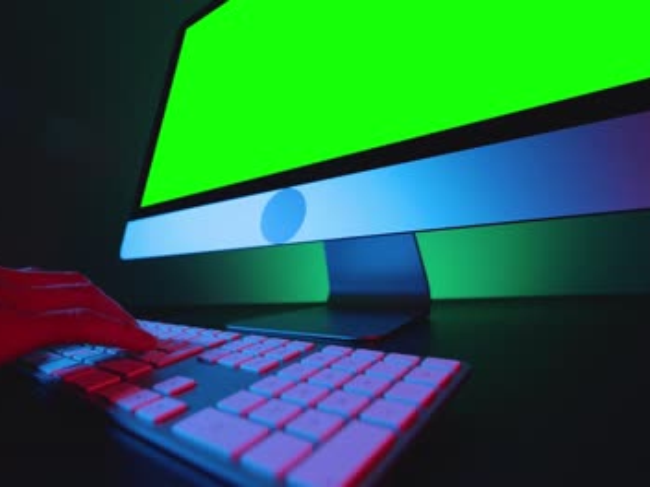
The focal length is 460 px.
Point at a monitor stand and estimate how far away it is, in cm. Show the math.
Position in the image: (359, 292)
Opposite edges: (231, 329), (421, 264)
Span in pixels = √((421 − 231)² + (329 − 264)²) = 201 px
True span ≈ 16.7 cm
Depth = focal length × true span ÷ span in pixels = 460 × 16.7 ÷ 201 = 38.2 cm
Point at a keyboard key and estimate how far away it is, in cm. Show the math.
Position in the image: (220, 432)
Opposite edges: (172, 427), (263, 438)
Span in pixels = √((263 − 172)² + (438 − 427)²) = 92 px
True span ≈ 3.3 cm
Depth = focal length × true span ÷ span in pixels = 460 × 3.3 ÷ 92 = 16.5 cm
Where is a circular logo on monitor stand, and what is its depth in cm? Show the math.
Position in the image: (283, 216)
Opposite edges: (270, 242), (296, 190)
Span in pixels = √((296 − 270)² + (242 − 190)²) = 58 px
True span ≈ 4.6 cm
Depth = focal length × true span ÷ span in pixels = 460 × 4.6 ÷ 58 = 36.5 cm
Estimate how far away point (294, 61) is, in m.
0.381
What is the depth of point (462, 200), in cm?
28.8
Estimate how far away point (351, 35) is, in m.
0.348
